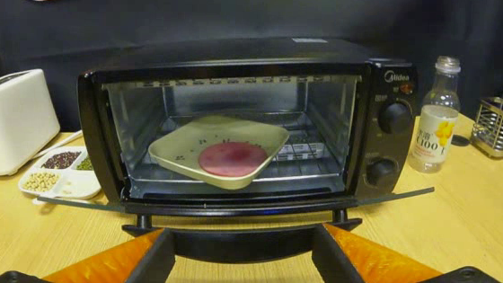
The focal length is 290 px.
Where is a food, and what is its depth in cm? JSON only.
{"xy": [227, 160], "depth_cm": 33.3}
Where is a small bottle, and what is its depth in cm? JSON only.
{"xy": [439, 106], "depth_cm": 34.2}
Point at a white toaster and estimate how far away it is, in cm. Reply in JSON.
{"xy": [4, 117], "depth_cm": 36.3}
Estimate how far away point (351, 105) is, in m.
0.285
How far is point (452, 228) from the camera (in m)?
0.258
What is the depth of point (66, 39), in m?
0.555
